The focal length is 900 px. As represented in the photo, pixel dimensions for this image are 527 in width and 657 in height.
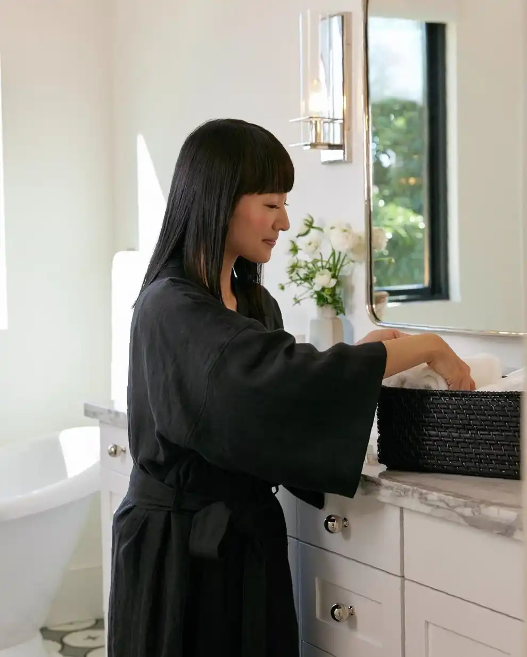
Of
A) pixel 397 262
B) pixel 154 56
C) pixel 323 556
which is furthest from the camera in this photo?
pixel 154 56

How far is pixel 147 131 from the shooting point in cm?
305

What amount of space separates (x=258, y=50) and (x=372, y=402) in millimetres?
1469

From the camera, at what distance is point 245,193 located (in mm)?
1461

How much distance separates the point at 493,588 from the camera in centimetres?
126

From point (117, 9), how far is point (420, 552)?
2.47 metres

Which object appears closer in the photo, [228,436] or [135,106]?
[228,436]

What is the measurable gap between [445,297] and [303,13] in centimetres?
80

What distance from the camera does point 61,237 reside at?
10.4ft

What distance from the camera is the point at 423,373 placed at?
1.47 metres

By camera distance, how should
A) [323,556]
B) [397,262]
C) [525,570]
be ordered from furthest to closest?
[397,262] → [323,556] → [525,570]

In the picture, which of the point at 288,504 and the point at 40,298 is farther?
the point at 40,298

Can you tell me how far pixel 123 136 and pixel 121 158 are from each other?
0.08 m

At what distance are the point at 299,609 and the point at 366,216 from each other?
2.98 feet

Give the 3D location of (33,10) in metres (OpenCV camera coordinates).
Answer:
(-0.79, -1.09, 3.07)

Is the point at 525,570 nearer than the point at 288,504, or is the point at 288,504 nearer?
the point at 525,570

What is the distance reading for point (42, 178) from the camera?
3121 mm

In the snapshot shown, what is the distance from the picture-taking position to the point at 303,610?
161 centimetres

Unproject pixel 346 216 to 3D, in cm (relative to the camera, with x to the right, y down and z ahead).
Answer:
(20, -27, 220)

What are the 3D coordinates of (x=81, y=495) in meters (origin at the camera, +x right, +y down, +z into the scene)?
(-0.51, 0.47, 2.52)

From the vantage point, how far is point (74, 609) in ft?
10.2

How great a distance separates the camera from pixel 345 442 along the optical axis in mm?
1314

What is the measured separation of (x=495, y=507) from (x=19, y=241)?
7.39 feet
